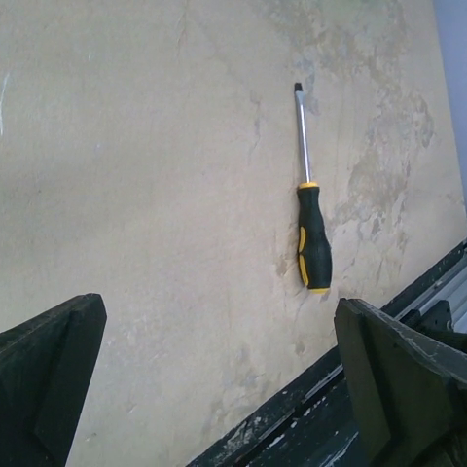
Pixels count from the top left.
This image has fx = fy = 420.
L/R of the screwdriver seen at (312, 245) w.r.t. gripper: right
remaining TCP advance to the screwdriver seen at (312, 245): 168 millimeters
